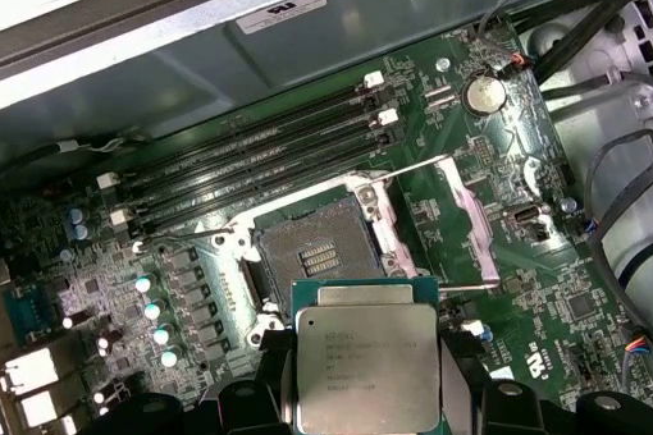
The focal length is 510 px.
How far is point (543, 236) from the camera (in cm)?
26.5
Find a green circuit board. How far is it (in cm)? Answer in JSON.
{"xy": [549, 315], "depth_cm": 26.7}
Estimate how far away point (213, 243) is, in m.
0.272
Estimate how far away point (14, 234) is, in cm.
27.4
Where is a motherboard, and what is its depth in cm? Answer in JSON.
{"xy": [211, 236], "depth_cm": 27.3}
